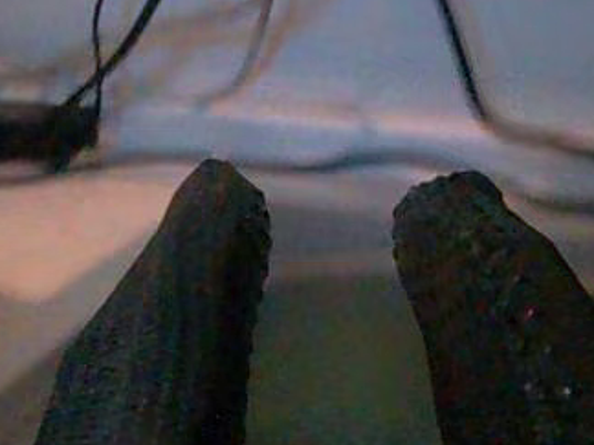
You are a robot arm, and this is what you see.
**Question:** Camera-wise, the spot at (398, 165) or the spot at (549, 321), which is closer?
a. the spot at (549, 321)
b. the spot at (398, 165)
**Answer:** a

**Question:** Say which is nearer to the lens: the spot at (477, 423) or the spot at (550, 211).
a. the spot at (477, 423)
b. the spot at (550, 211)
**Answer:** a

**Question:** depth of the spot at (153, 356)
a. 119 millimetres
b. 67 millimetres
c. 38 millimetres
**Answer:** b

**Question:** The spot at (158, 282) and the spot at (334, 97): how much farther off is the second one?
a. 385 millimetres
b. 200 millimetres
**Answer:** a

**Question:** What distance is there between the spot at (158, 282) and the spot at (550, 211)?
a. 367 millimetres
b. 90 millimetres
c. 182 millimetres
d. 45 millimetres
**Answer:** a

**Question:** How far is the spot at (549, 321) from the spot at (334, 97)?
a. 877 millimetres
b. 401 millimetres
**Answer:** b

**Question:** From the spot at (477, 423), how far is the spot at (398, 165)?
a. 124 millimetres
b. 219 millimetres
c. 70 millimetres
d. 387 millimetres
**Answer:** d

